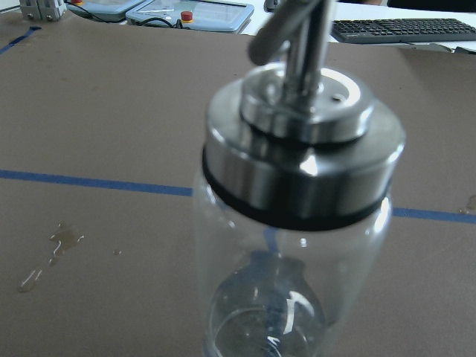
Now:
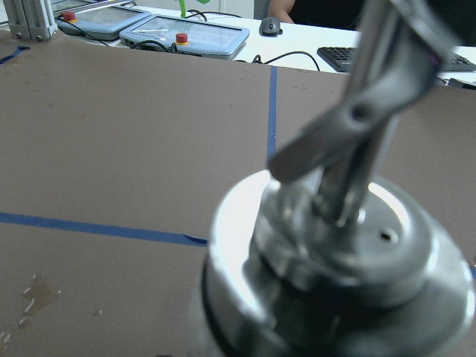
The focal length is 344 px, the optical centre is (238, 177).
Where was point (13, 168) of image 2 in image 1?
[34, 135]
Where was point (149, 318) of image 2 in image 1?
[163, 257]
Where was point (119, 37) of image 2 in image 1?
[125, 18]
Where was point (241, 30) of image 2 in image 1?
[245, 6]
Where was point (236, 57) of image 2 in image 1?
[241, 32]
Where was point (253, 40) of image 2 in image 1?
[257, 16]
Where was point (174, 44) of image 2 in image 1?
[179, 21]
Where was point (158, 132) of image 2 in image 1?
[166, 100]
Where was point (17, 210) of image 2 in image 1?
[40, 170]
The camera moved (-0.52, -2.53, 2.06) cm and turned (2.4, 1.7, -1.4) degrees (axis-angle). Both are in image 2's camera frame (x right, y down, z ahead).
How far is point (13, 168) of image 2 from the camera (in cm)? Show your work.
In image 1: (34, 135)
Lens distortion: small
Without the rotation = (34, 135) rotated by (-2.4, -1.7, 1.4) degrees = (22, 144)
Shift in y = 144 - 168 = -24 px
Pixels from centre = 144 - 177 = -33 px
Depth = (focal length * move down - pixels from centre * move ahead) / shift = (344 * (-2.53) - (-33) * 2.06) / (-24) = (-870.32 - (-67.98)) / (-24) = -802.34 / (-24) = 33.4 cm
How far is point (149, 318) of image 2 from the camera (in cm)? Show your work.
In image 1: (163, 257)
Lens distortion: small
Without the rotation = (163, 257) rotated by (-2.4, -1.7, 1.4) degrees = (149, 271)
Shift in y = 271 - 318 = -47 px
Pixels from centre = 271 - 177 = 94 px
Depth = (focal length * move down - pixels from centre * move ahead) / shift = (344 * (-2.53) - 94 * 2.06) / (-47) = (-870.32 - 193.64) / (-47) = -1063.96 / (-47) = 22.6 cm
